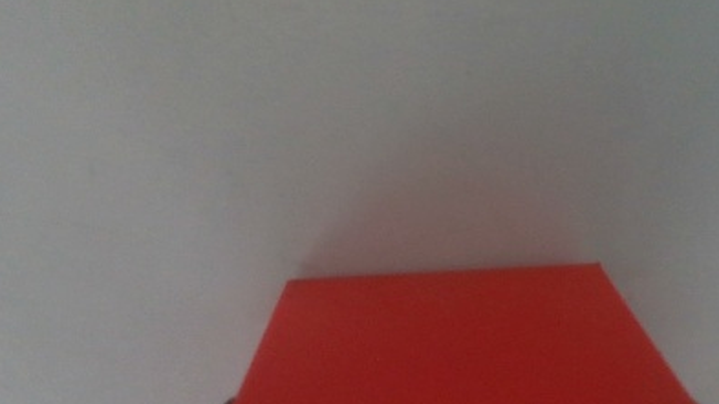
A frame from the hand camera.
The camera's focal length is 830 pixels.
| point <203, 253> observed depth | 137 millimeters |
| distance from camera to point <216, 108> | 130 millimeters |
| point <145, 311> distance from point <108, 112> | 33 millimeters |
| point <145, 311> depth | 140 millimeters |
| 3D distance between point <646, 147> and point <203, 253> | 74 millimeters |
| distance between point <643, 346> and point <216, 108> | 72 millimeters |
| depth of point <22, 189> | 134 millimeters |
